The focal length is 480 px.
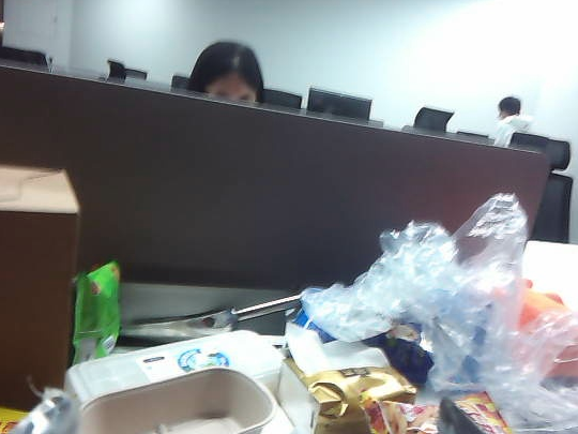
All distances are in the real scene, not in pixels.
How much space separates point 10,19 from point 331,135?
4691 mm

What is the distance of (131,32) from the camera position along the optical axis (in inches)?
178.45

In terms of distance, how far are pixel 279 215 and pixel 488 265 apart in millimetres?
327

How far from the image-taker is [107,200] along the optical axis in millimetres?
701

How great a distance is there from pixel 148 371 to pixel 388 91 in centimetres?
456.3

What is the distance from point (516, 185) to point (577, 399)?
1.352 ft

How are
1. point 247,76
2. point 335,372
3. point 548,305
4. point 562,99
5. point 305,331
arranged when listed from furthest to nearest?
1. point 562,99
2. point 247,76
3. point 548,305
4. point 305,331
5. point 335,372

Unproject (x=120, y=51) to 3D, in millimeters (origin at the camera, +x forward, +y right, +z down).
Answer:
(4558, -1557, -1524)

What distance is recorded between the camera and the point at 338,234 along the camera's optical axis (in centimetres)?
83.0

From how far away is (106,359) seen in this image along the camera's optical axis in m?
0.58

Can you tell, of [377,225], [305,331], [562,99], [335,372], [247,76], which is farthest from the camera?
[562,99]

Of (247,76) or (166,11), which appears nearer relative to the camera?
(247,76)

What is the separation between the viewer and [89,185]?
68.7cm

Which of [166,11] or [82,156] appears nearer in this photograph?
[82,156]

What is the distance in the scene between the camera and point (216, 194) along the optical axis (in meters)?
0.75

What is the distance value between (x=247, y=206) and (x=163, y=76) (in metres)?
4.22

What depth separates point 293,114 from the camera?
74.5 centimetres

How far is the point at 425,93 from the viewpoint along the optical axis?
4.75 m

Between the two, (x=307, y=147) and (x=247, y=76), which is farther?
(x=247, y=76)

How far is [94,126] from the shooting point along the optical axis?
66.5 cm

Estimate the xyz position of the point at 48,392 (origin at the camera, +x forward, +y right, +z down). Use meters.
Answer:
(0.474, -0.231, 0.169)

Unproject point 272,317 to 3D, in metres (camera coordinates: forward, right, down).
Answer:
(0.751, -0.026, 0.156)

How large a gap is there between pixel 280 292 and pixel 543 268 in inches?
38.46
